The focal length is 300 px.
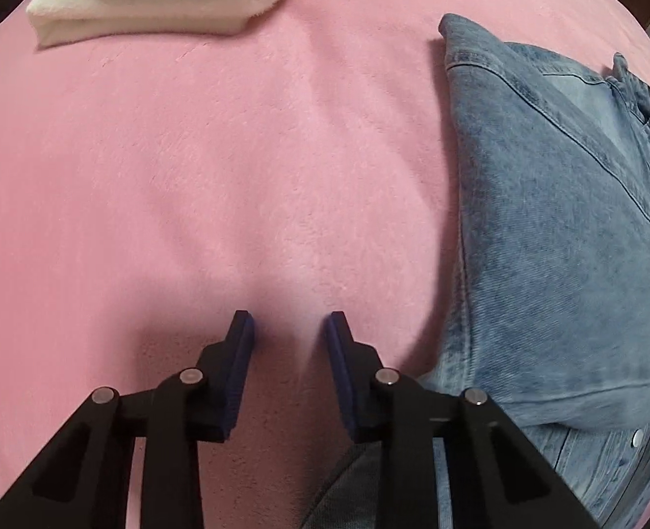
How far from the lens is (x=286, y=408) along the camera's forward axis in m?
0.107

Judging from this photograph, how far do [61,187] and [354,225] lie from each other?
15.7cm

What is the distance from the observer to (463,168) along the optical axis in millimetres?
121

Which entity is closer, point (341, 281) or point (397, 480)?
point (397, 480)

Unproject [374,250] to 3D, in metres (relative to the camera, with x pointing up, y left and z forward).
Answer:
(0.005, -0.020, 0.119)

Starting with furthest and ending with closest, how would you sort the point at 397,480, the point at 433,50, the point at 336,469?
the point at 433,50 → the point at 336,469 → the point at 397,480

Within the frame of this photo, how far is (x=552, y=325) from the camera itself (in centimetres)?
10.8

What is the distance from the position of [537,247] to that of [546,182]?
0.037m

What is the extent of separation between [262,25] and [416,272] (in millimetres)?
167

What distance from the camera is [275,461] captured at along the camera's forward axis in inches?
4.06

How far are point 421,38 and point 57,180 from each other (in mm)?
237

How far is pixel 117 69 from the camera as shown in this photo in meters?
0.130

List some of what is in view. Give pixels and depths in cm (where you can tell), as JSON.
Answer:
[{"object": "pink bed cover", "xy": [202, 172], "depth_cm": 11.9}, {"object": "blue denim jacket", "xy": [565, 231]}]

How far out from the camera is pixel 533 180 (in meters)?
0.118

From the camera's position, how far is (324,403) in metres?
0.109

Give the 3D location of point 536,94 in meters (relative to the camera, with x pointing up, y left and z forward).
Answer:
(0.098, -0.133, 0.128)

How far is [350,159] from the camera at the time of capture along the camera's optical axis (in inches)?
4.90

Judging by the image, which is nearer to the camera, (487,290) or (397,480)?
(397,480)
